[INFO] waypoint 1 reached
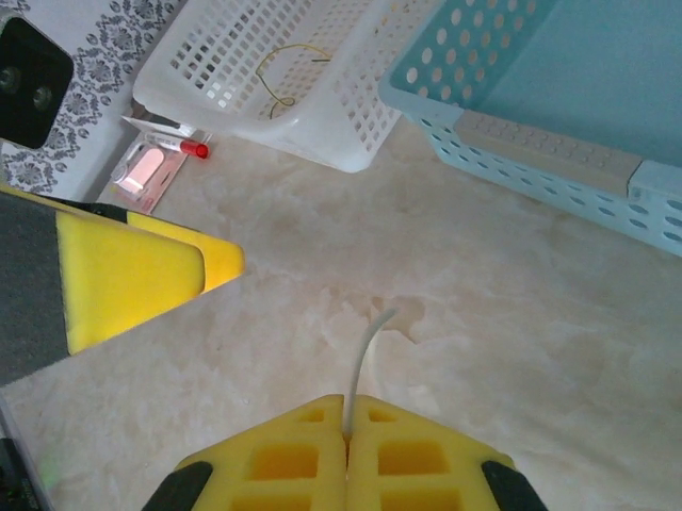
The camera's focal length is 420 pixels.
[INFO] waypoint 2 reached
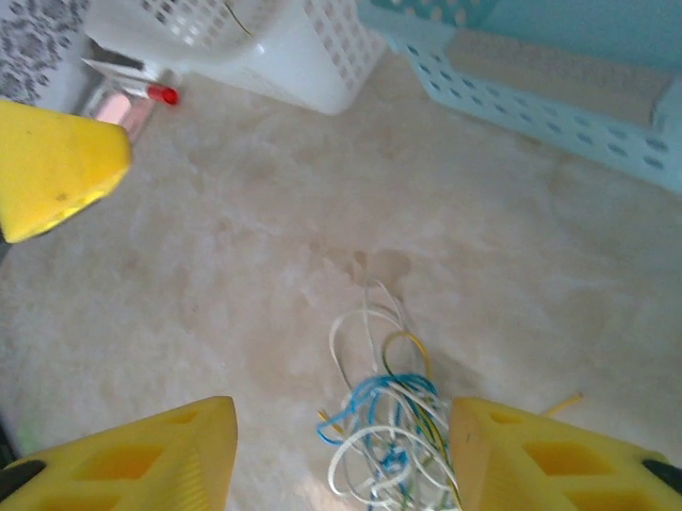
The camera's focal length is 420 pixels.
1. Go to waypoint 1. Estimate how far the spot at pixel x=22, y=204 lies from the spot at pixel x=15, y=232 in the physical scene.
0.7 centimetres
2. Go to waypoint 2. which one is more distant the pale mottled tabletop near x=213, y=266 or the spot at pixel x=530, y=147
the pale mottled tabletop near x=213, y=266
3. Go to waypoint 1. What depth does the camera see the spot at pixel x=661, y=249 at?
20.5 centimetres
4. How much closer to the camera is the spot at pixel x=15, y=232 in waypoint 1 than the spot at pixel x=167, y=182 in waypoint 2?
29.9 centimetres
